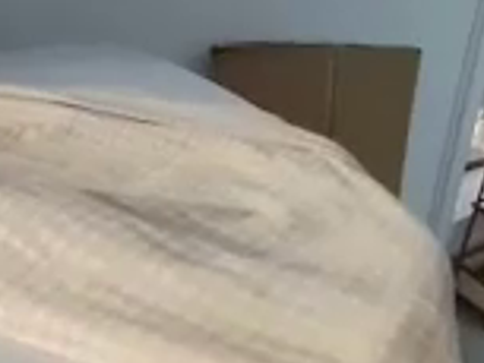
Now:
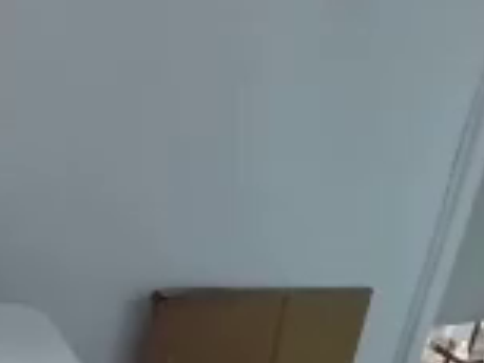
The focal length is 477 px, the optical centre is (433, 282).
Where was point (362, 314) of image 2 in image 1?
[413, 74]
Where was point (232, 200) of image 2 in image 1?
out of view
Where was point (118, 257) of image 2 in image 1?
[173, 17]
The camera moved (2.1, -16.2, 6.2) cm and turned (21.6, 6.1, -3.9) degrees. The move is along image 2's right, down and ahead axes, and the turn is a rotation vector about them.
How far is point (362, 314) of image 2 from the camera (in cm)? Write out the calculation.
Same point in image 1: (413, 74)
Lens distortion: too large to triangulate
Depth ≈ 127.3 cm
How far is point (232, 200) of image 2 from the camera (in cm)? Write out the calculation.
Same point in image 1: out of view, so can't triangulate
Depth ≈ 84.8 cm
